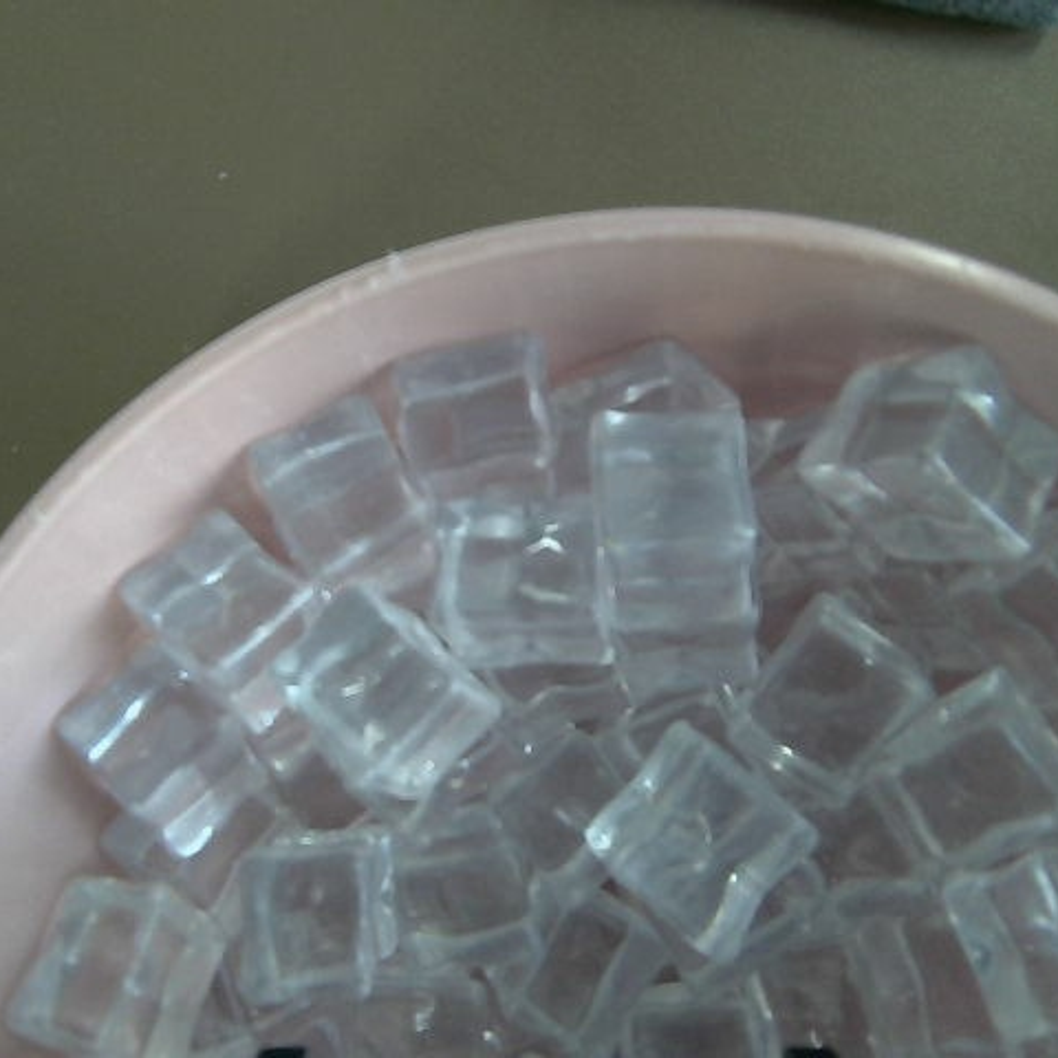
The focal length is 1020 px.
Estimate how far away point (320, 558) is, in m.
0.148
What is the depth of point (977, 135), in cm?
21.9
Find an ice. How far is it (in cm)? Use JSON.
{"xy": [924, 452], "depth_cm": 13.1}
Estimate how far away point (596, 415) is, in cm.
14.3
